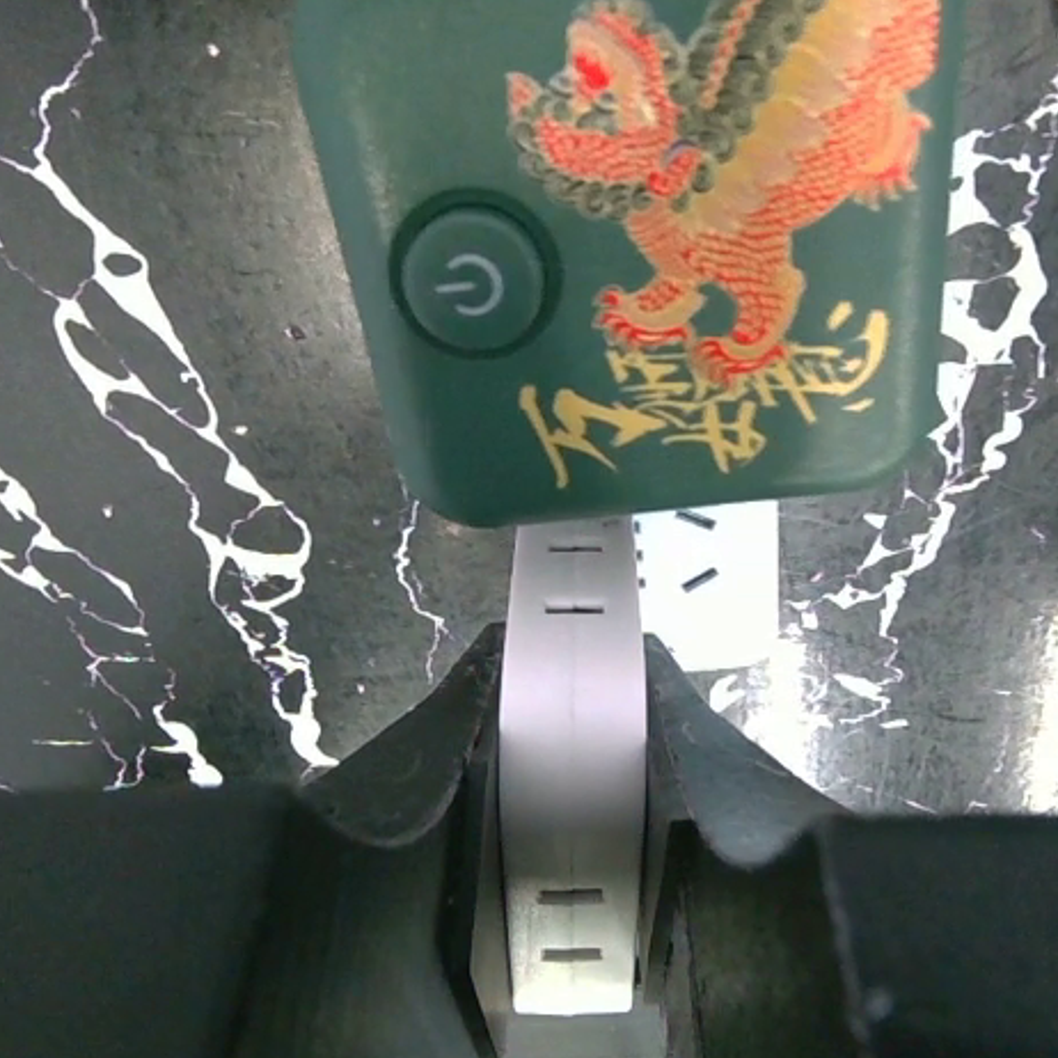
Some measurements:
Turn the picture a quarter turn clockwise: would the round power button at <470, 278> be below or above the dark green plug block at <640, 204>?

above

From the camera's viewpoint, should the round power button at <470, 278> be moved right or left to close the sideways gap to the dark green plug block at <640, 204>?

right

